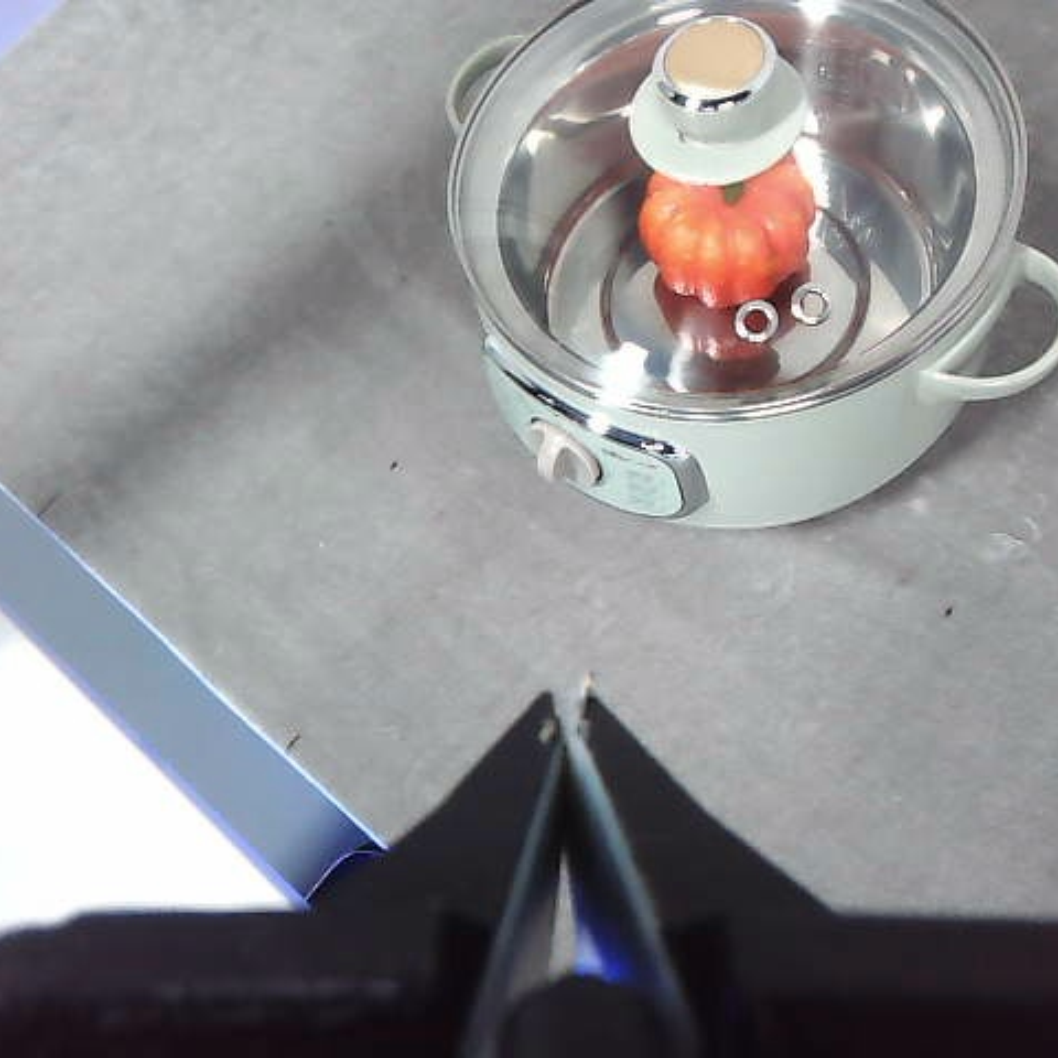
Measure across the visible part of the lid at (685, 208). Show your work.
Real size ≈ 23.2 cm
Opposite edges: (452, 208), (1019, 208)
Size in pixels = 1019 - 452 = 567 px
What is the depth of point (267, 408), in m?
0.586
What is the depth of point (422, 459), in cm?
55.5
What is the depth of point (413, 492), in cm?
54.8
